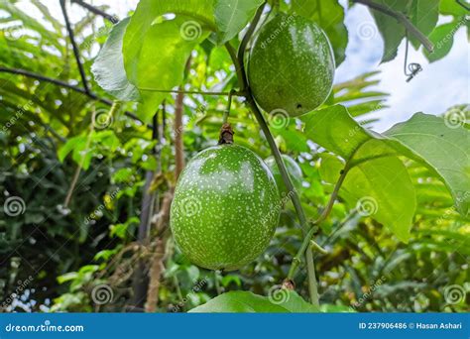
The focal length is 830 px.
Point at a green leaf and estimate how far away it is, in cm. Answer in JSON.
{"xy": [367, 169], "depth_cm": 51.7}
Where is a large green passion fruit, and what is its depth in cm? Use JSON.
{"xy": [224, 207], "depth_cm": 46.5}
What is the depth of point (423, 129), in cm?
44.8
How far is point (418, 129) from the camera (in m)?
0.45
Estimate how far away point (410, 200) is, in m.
0.52
